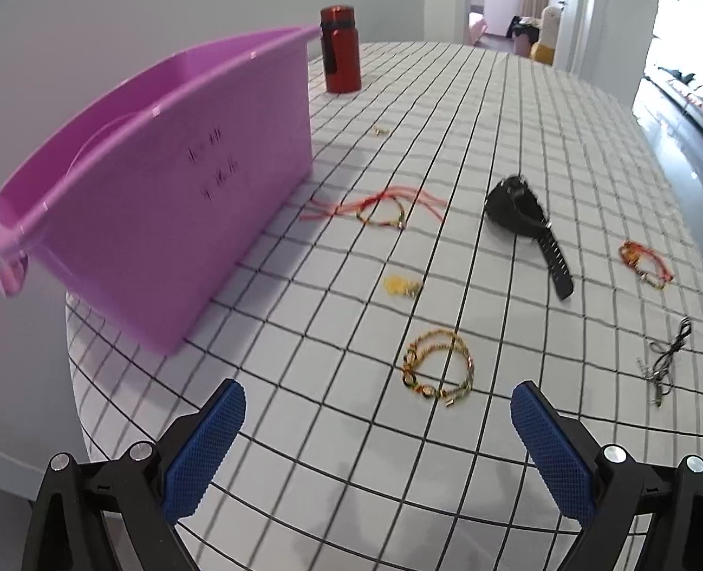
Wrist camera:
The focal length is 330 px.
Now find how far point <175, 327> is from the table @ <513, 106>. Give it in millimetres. 647 mm.
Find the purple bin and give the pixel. <162, 188>
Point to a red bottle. <340, 48>
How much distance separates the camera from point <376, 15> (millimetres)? 1021 mm.
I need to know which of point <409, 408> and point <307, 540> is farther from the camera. Point <409, 408>.
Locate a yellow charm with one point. <401, 284>
